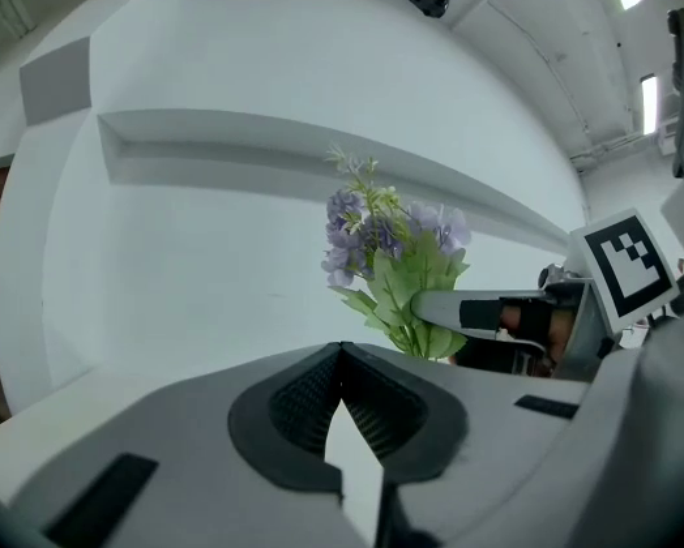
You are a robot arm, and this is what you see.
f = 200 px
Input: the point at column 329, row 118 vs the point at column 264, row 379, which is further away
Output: The point at column 329, row 118 sits farther back.
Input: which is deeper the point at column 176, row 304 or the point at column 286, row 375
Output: It's the point at column 176, row 304.
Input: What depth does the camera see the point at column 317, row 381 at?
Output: Close to 8.8 cm.
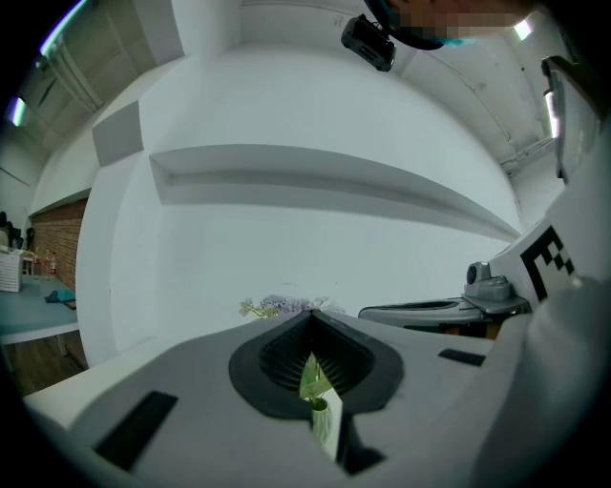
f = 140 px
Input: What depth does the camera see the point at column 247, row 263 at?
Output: Close to 48.5 cm.
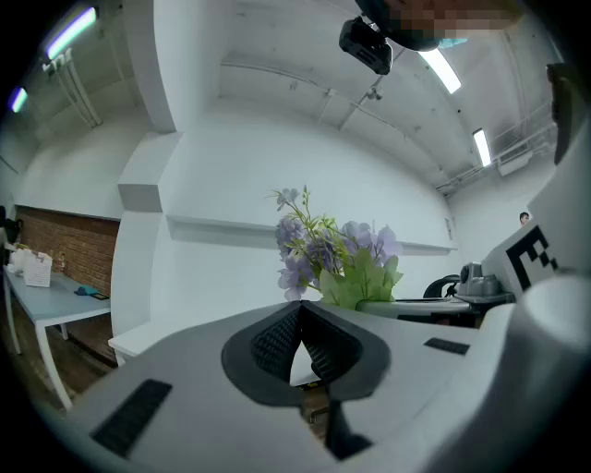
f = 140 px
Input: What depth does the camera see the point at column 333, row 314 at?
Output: Close to 8.2 cm.
